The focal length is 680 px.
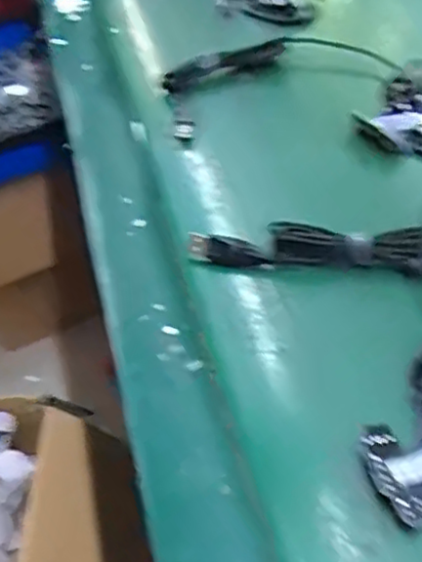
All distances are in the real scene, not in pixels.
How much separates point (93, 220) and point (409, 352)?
0.749 feet

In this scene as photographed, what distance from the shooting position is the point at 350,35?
0.689m

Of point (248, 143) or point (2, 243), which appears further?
point (2, 243)

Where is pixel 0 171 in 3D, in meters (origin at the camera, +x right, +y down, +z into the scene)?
(-0.330, -0.171, 1.102)

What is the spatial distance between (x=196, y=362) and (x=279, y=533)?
0.358 feet

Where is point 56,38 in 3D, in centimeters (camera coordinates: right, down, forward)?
(-14.3, -22.5, 65.8)

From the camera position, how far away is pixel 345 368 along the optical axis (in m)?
0.373

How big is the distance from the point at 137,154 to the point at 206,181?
64mm

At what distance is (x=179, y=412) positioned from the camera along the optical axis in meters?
0.360

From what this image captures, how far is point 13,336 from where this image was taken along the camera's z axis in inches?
53.45

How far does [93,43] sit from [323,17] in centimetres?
22.2

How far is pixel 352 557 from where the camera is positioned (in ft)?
0.981

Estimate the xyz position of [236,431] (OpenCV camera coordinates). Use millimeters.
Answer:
(13, 78, 350)

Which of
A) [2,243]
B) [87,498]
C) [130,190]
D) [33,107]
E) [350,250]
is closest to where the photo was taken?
[350,250]

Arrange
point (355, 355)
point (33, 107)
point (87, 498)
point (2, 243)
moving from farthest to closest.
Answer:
point (2, 243), point (33, 107), point (87, 498), point (355, 355)

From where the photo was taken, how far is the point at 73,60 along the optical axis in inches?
25.32

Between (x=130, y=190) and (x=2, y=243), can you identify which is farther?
(x=2, y=243)

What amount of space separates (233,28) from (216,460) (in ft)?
1.523

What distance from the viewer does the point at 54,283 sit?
131.5 cm

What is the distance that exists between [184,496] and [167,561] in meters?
0.032

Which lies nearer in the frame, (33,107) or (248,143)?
(248,143)

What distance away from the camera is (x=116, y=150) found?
54.4 centimetres

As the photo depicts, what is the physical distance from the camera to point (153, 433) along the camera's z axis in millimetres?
354
